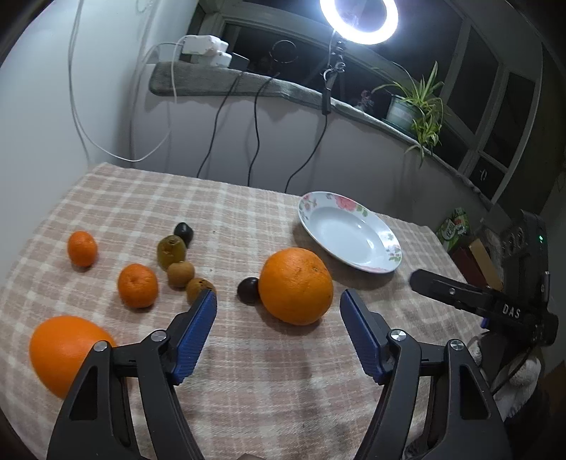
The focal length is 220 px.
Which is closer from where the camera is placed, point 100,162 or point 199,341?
point 199,341

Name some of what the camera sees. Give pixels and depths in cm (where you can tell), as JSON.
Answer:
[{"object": "large round dimpled orange", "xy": [295, 285], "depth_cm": 16.7}, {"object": "flowered white ceramic plate", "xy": [379, 266]}]

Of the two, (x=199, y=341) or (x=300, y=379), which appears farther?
(x=300, y=379)

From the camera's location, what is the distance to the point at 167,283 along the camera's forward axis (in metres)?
0.188

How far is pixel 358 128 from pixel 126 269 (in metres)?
0.569

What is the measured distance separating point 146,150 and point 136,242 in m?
0.374

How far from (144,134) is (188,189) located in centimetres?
28.4

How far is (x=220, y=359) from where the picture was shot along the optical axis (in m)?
0.150

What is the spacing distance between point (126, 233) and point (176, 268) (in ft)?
0.314

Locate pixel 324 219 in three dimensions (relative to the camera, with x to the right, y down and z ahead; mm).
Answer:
(73, -26, 341)

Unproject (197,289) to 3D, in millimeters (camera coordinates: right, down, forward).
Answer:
(-70, 46, 173)

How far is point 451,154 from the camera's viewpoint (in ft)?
4.598

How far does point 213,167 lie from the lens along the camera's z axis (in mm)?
520

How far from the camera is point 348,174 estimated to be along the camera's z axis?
1.920 ft

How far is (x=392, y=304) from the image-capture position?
25.1 cm

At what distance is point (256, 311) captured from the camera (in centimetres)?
19.7

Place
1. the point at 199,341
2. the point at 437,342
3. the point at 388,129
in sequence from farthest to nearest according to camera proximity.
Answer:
the point at 388,129 → the point at 437,342 → the point at 199,341

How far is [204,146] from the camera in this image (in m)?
0.479
